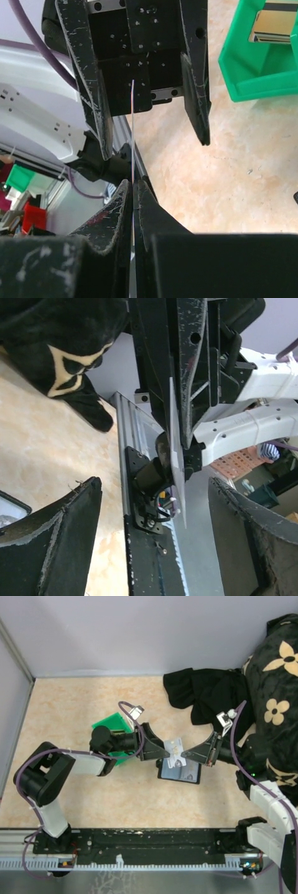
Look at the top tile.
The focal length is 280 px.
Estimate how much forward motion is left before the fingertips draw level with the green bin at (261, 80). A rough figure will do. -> 0.21 meters
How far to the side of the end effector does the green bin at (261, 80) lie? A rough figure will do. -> Right: 0.16 meters
